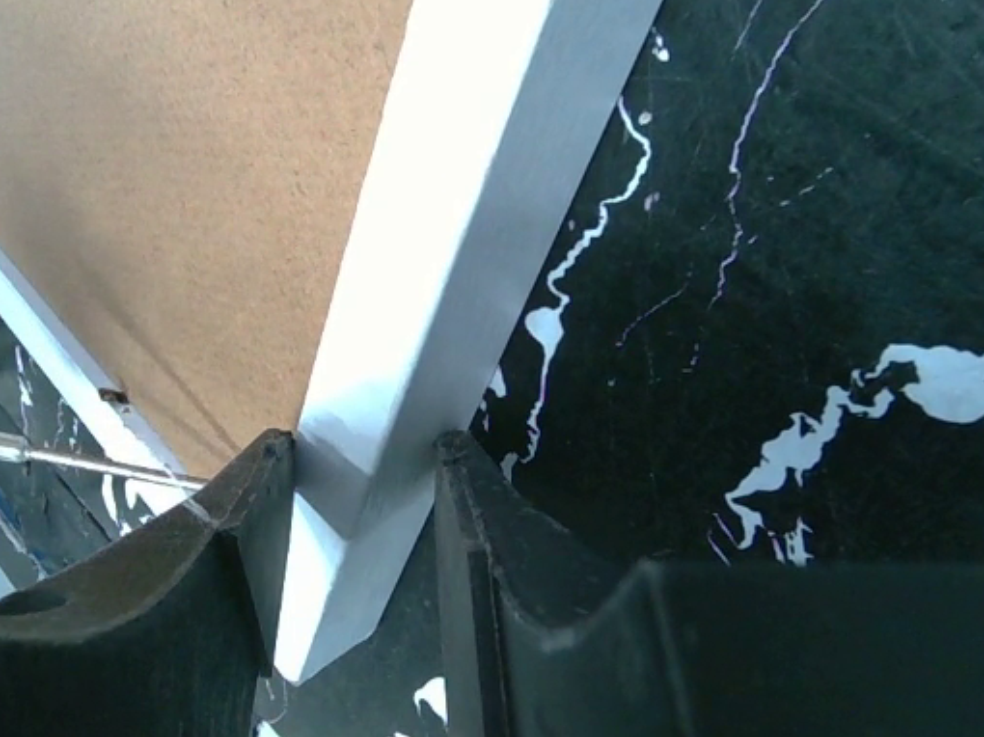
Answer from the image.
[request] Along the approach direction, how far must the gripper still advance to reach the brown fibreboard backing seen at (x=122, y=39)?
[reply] Something like 6.9 cm.
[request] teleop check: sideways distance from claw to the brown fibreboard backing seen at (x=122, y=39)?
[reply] Probably 4.6 cm left.
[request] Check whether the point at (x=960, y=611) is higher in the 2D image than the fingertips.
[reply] No.
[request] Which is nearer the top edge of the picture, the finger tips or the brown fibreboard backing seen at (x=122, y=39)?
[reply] The brown fibreboard backing seen at (x=122, y=39) is closer to the top edge than the finger tips.
